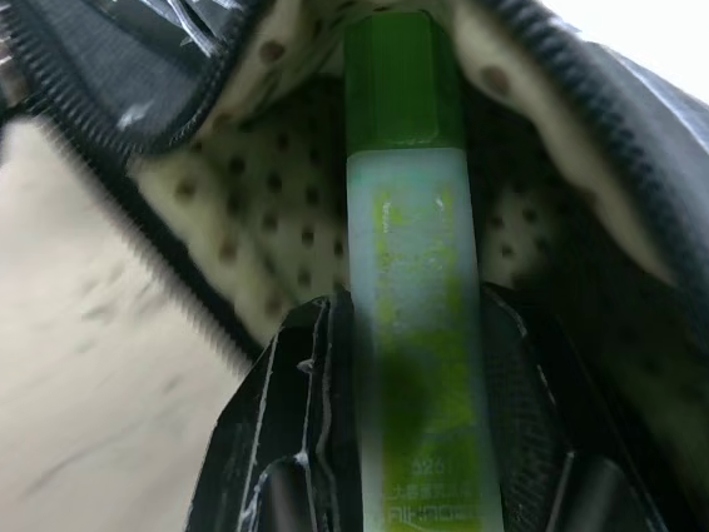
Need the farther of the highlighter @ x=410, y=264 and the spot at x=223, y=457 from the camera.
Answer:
The highlighter @ x=410, y=264
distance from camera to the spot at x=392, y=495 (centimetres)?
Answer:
8.2 cm
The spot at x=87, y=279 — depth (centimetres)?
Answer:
14.8 cm
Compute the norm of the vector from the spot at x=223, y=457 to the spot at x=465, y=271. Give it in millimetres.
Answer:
49 mm
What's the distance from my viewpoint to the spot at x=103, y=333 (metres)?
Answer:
0.148 m
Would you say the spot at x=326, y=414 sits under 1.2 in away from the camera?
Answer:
Nope
